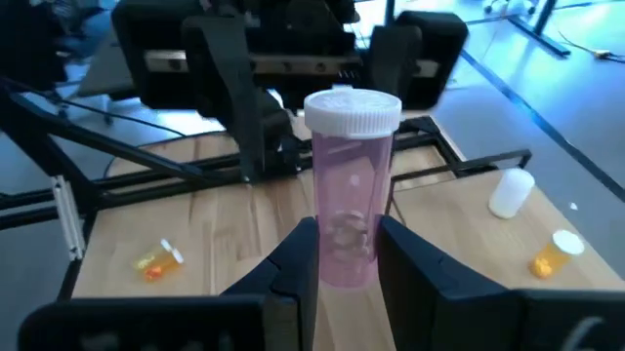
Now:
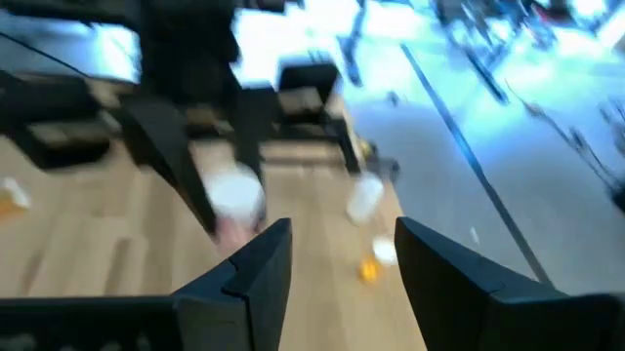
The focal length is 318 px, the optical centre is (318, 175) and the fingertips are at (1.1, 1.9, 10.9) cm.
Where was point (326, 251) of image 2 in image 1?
[487, 251]
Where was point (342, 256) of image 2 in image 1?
[505, 255]
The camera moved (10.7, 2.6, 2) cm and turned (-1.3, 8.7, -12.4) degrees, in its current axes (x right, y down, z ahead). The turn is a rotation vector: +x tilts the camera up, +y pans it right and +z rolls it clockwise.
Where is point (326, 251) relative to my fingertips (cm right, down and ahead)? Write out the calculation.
Match in image 1: (487, 251)
Lens distortion: small
With the camera's turn undone = (487, 251) rotated by (1.3, -8.7, 12.4) degrees = (411, 266)
Parallax in x = 411 - 326 = 85 px
Pixels from centre = 411 - 318 = 93 px
Depth = (focal length × move right - pixels from centre × move ahead) / parallax = (318 × 10.7 - 93 × 2) / 85 = (3402.6 - 186) / 85 = 3216.6 / 85 = 37.8 cm
Right of the camera = (x - centre x) × depth / focal length = (326 - 318) × 37.8 / 318 = 1.0 cm
Down from the camera = (y - centre y) × depth / focal length = (251 - 175) × 37.8 / 318 = 9.0 cm
Offset = (right, down, depth) - fingertips = (1.0, 9.0, 37.8) - (1.1, 1.9, 10.9) = (-0.1, 7.1, 26.9) cm
Between the fingers? no
